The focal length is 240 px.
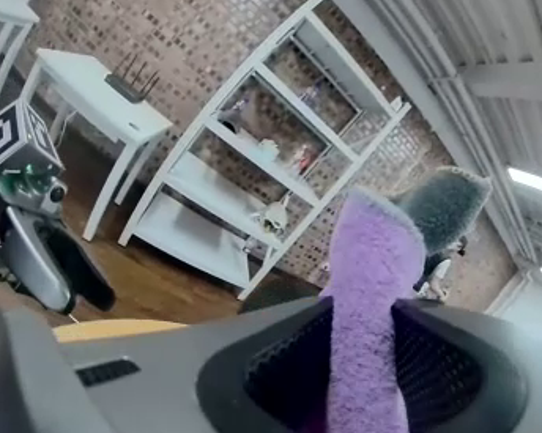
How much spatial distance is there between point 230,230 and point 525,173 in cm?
277.3

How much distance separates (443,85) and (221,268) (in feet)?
8.06

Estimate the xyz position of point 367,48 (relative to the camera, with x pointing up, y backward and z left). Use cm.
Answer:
(154.3, -169.1, -77.6)

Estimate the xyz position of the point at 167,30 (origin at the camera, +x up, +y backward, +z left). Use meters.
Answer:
(1.389, -1.620, 0.945)

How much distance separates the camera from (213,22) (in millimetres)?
1605

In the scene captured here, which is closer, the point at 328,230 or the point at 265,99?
the point at 265,99

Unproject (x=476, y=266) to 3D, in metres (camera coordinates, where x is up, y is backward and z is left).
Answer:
(-1.061, -3.083, -3.445)

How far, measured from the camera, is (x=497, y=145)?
190.1cm

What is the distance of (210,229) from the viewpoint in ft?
7.20

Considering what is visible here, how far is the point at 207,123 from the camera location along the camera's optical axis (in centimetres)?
134.4

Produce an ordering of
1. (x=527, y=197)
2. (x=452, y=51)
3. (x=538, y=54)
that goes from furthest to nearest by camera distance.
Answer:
(x=527, y=197) > (x=452, y=51) > (x=538, y=54)

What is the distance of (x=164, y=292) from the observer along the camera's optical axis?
1592 mm

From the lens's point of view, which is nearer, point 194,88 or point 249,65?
point 249,65

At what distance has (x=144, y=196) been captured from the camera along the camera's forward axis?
152.3 centimetres

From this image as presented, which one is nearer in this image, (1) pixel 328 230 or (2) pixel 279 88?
(2) pixel 279 88

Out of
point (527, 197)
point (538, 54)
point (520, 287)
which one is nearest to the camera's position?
point (538, 54)

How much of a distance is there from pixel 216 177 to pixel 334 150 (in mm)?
1054

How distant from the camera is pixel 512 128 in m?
1.50

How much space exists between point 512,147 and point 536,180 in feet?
3.41

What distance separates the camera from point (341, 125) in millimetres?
1995

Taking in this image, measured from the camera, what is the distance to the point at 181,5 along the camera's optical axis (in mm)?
1529

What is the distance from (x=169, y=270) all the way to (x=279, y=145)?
51.29 inches

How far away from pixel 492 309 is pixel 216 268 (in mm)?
5483
